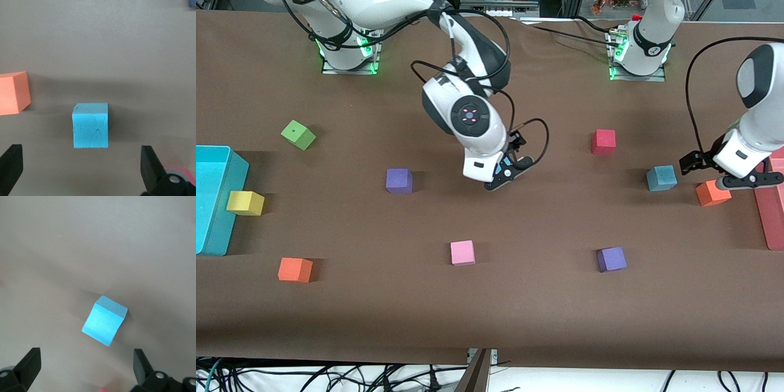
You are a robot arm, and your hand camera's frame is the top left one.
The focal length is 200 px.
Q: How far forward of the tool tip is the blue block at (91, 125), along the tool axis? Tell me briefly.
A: Approx. 15.8 cm.
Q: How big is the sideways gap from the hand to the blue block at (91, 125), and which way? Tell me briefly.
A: It's 0.4 cm right.
